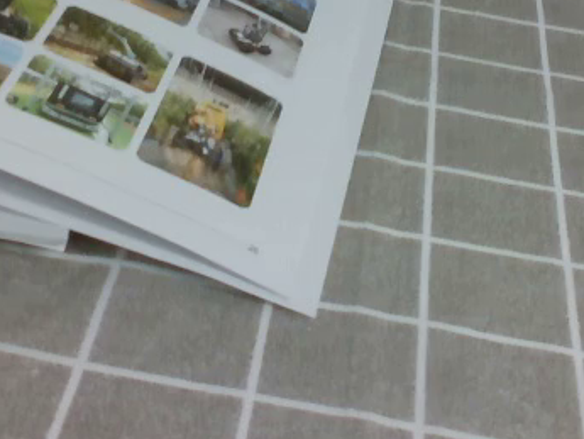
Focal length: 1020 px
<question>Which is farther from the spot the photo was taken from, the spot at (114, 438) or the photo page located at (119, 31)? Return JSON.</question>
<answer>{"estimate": "photo page located at (119, 31)"}</answer>
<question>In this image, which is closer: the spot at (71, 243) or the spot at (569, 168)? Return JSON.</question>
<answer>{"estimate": "spot at (71, 243)"}</answer>
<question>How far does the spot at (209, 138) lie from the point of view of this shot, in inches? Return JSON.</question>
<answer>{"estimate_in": 13.6}</answer>
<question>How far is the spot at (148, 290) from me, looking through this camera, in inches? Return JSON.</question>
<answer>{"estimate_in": 12.3}</answer>
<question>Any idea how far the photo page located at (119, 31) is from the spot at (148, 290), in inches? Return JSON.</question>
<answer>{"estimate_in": 4.0}</answer>
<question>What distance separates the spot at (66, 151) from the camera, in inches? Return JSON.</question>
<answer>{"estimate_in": 12.5}</answer>
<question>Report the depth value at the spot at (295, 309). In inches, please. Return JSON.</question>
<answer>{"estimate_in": 12.5}</answer>
